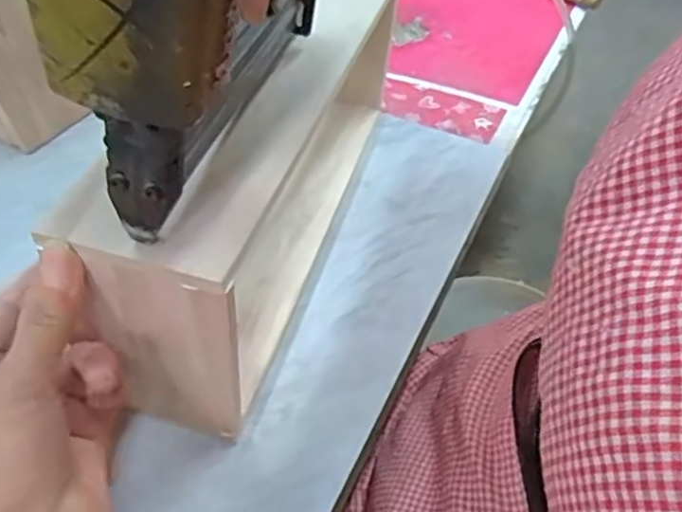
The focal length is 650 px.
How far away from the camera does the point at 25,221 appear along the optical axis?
0.449 meters

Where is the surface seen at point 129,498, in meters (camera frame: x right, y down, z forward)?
(-0.104, 0.119, 0.320)

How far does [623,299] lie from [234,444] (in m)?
0.229

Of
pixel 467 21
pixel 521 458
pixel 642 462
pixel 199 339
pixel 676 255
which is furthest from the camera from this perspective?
pixel 467 21

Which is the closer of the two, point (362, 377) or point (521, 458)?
point (521, 458)

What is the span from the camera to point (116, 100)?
202 millimetres

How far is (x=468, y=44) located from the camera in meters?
0.708

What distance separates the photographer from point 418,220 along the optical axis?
1.575 ft

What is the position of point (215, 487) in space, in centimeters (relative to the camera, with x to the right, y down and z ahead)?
(-6.3, 11.6, 32.7)

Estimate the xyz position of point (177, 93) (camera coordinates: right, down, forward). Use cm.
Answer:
(-5.0, -5.0, 19.8)

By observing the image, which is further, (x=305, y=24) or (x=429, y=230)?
(x=429, y=230)

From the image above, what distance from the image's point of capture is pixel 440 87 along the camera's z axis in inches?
24.88

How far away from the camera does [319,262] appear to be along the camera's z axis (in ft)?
1.445

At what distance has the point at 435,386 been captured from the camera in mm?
432

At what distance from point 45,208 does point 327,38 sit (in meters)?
0.235

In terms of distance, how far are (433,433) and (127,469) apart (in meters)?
0.173

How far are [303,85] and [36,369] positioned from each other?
0.666 feet

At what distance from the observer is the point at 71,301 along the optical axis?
0.268m

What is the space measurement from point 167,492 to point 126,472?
0.024m

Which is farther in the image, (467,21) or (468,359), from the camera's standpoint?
(467,21)

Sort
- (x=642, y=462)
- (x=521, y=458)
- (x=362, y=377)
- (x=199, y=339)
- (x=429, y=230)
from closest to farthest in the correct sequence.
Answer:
1. (x=642, y=462)
2. (x=199, y=339)
3. (x=521, y=458)
4. (x=362, y=377)
5. (x=429, y=230)

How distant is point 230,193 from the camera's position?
0.966ft

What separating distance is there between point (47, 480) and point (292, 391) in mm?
151
